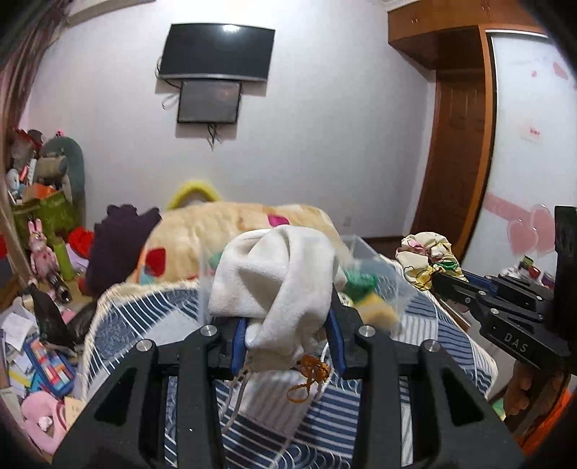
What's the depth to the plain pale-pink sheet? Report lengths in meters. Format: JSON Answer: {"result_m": null}
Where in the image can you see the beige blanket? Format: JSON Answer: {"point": [234, 224]}
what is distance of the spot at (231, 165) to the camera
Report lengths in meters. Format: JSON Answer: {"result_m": 1.422}
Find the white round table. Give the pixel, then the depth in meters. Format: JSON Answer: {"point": null, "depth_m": null}
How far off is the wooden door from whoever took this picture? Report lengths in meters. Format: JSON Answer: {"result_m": 1.553}
